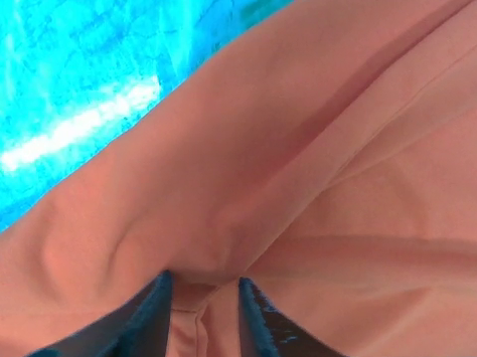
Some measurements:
the orange cloth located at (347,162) approach depth from the jaw tips (mm) = 33
the orange cloth left-right offset relative to the gripper (mm; count right as positive) = 53
